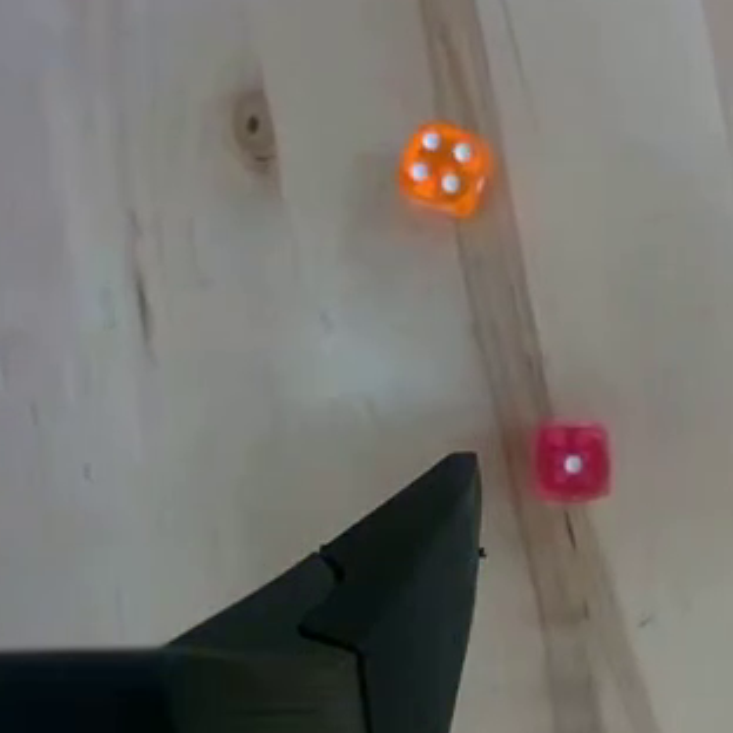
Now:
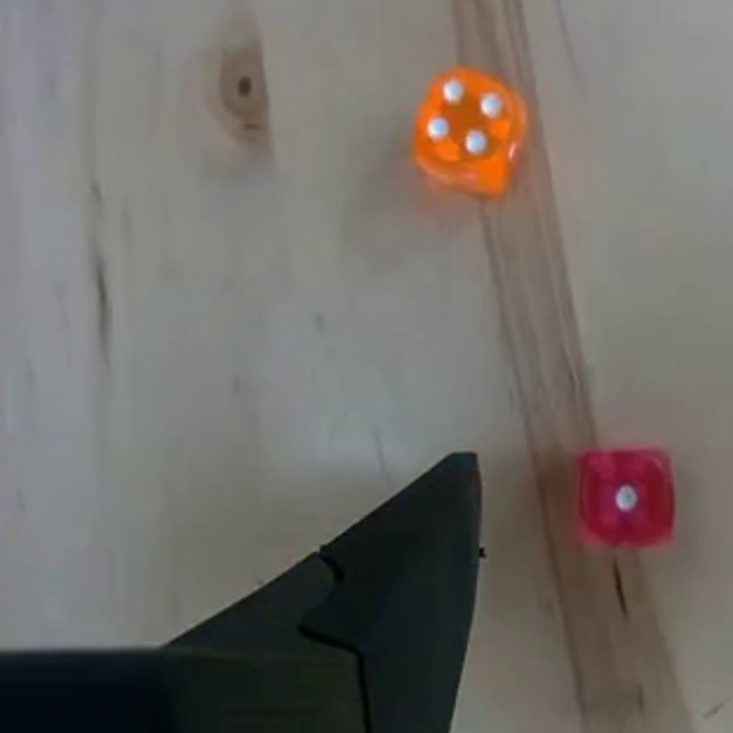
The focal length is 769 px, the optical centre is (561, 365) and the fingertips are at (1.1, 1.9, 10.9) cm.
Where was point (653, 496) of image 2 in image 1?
[595, 461]
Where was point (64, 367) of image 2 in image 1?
[115, 362]
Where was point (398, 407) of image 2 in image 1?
[392, 389]
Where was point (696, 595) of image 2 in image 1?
[630, 531]
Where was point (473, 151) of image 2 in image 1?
[448, 190]
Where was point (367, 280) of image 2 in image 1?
[364, 287]
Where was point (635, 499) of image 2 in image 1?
[581, 464]
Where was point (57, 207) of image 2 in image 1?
[99, 229]
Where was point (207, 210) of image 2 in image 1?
[228, 231]
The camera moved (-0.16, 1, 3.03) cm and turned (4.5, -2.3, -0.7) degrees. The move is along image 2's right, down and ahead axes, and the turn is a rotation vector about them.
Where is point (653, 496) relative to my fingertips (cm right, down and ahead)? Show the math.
Same point in image 1: (595, 461)
Lens distortion: small
Without the rotation = (595, 461) rotated by (-4.5, 2.3, 0.7) degrees = (625, 524)
Parallax in x = 625 - 653 = -28 px
Pixels from centre = 625 - 561 = 64 px
Depth = (focal length * move right - pixels from centre * move ahead) / parallax = (769 * (-0.16) - 64 * 3.03) / (-28) = (-123.04 - 193.92) / (-28) = -316.96 / (-28) = 11.3 cm
Right of the camera = (x - centre x) * depth / focal length = (653 - 561) * 11.3 / 769 = 1.4 cm
Down from the camera = (y - centre y) * depth / focal length = (496 - 365) * 11.3 / 769 = 1.9 cm
From the fingertips = (right, down, depth) - fingertips = (1.4, 1.9, 11.3) - (1.1, 1.9, 10.9) = (0.3, 0.0, 0.4) cm
Between the fingers? yes
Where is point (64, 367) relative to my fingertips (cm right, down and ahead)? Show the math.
Same point in image 1: (115, 362)
Lens distortion: small
Without the rotation = (115, 362) rotated by (-4.5, 2.3, 0.7) degrees = (154, 417)
Parallax in x = 154 - 64 = 90 px
Pixels from centre = 154 - 561 = -407 px
Depth = (focal length * move right - pixels from centre * move ahead) / parallax = (769 * (-0.16) - (-407) * 3.03) / 90 = (-123.04 - (-1233.21)) / 90 = 1110.17 / 90 = 12.3 cm
Right of the camera = (x - centre x) * depth / focal length = (64 - 561) * 12.3 / 769 = -7.9 cm
Down from the camera = (y - centre y) * depth / focal length = (367 - 365) * 12.3 / 769 = 0.0 cm
From the fingertips = (right, down, depth) - fingertips = (-7.9, 0.0, 12.3) - (1.1, 1.9, 10.9) = (-9.0, -1.9, 1.4) cm
Between the fingers? no
